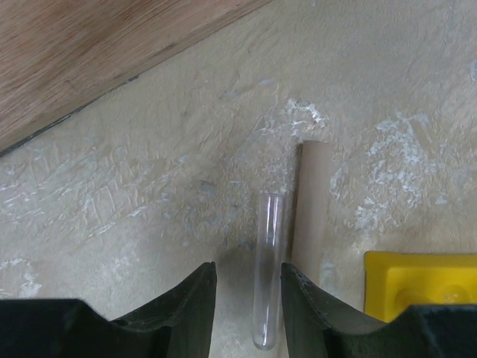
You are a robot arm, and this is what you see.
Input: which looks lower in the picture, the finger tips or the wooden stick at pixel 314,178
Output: The finger tips
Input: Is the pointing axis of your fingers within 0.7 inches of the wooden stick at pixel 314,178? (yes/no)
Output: No
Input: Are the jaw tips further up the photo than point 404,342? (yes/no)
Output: Yes
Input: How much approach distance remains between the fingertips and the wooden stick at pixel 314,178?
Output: 1.4 inches
